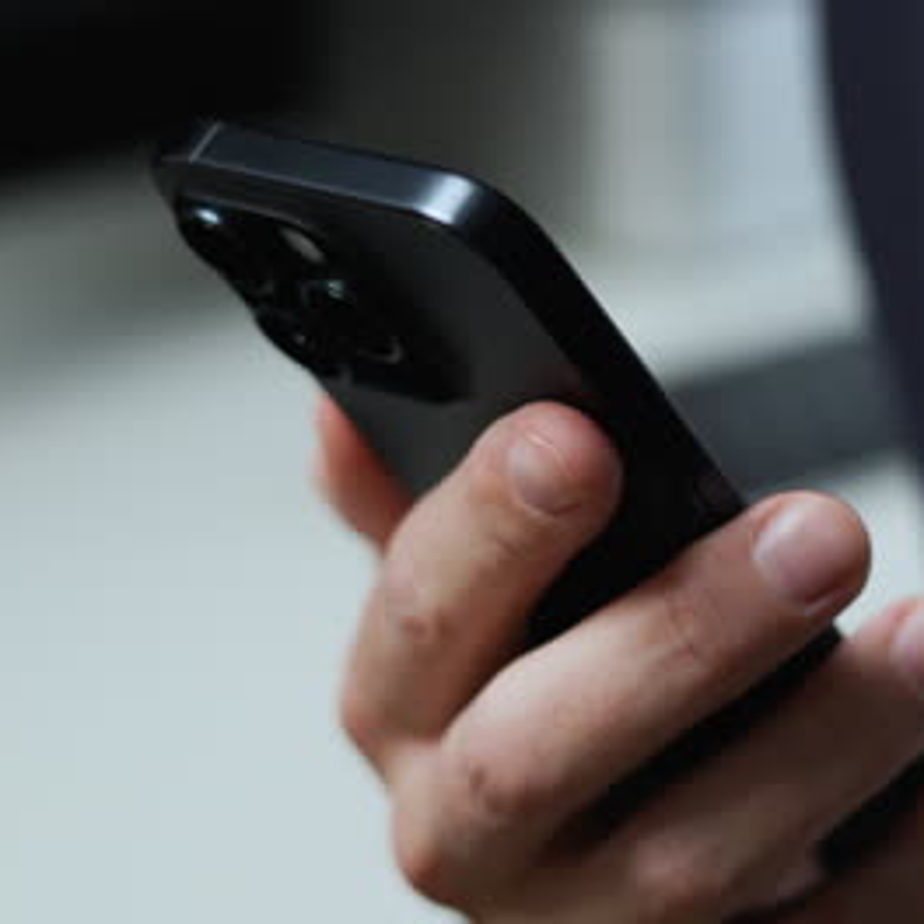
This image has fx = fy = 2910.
The image puts the smartphone located at x=463, y=355 at a depth of 413 mm.
The smartphone located at x=463, y=355 and point x=572, y=390 are 23 mm apart.
In this image, the depth of point x=670, y=446 is roughly 399 mm.
The image puts point x=572, y=390 at a depth of 397 mm.
The actual distance between point x=663, y=642 and point x=670, y=446 is close to 31 mm.
In camera coordinates, point x=491, y=488 has a depth of 407 mm.
Point x=663, y=642 lies at roughly 413 mm from the camera.
